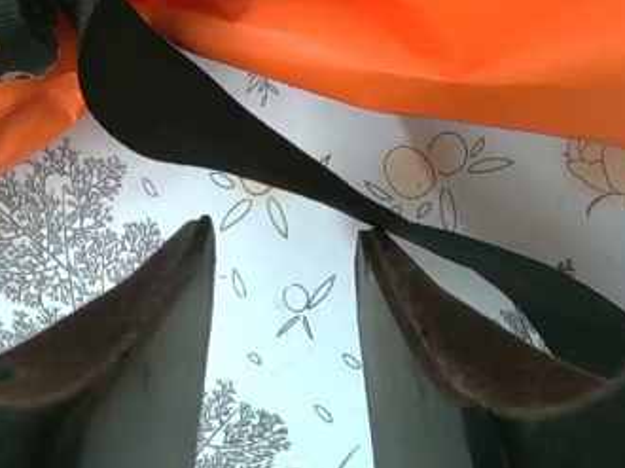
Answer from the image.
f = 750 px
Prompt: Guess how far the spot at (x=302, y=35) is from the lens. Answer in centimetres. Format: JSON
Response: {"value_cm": 11.8}

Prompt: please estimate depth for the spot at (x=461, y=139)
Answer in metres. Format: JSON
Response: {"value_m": 0.170}

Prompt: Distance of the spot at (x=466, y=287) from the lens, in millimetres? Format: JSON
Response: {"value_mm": 176}

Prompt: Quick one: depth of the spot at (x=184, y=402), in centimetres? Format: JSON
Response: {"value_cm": 11.8}

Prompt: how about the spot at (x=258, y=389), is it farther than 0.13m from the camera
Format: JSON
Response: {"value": true}

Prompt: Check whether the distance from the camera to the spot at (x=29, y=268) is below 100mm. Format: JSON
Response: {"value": false}

